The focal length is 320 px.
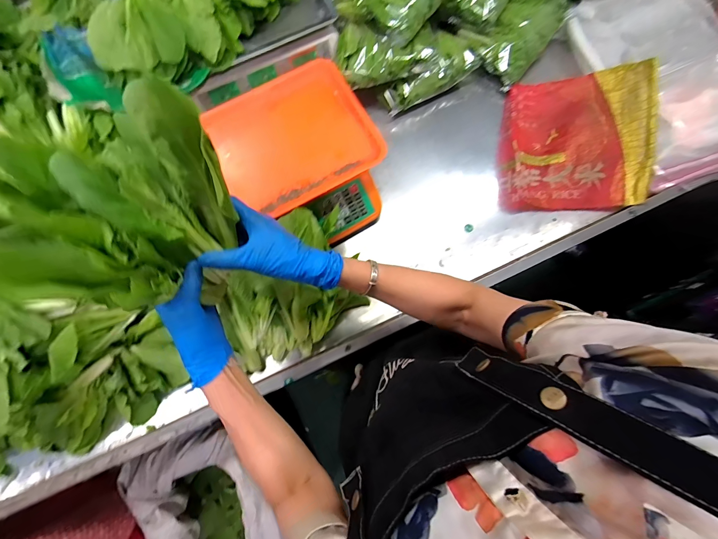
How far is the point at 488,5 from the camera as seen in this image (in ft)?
2.08

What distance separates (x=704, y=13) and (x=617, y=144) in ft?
1.43

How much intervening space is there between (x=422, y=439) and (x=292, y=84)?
2.017 ft

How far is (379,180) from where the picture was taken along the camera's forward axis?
669 millimetres

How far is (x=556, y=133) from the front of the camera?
66.6cm

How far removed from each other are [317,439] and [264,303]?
107.2 cm

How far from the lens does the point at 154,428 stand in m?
0.56

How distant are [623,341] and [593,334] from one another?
0.073ft

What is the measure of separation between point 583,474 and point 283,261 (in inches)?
11.94

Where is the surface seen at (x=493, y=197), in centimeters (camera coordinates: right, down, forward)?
(28.5, -15.2, 67.8)

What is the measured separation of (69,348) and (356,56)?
0.69 metres

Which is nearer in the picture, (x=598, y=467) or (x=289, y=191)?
(x=598, y=467)

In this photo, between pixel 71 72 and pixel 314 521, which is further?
pixel 71 72

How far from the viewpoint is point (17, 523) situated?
0.68 meters

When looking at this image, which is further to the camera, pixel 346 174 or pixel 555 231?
pixel 555 231

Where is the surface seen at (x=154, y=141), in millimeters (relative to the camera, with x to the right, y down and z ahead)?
(-171, -107, 268)

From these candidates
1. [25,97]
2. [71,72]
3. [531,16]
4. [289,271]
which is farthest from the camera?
[531,16]

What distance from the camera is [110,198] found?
0.27 m

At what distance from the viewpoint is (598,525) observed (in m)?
0.17

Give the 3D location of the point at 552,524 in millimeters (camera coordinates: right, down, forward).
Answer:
(110, 145, 183)

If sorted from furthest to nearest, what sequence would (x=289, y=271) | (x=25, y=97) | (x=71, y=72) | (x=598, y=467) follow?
(x=71, y=72)
(x=25, y=97)
(x=289, y=271)
(x=598, y=467)

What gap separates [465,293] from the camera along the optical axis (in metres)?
0.39

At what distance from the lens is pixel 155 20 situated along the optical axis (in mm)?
515
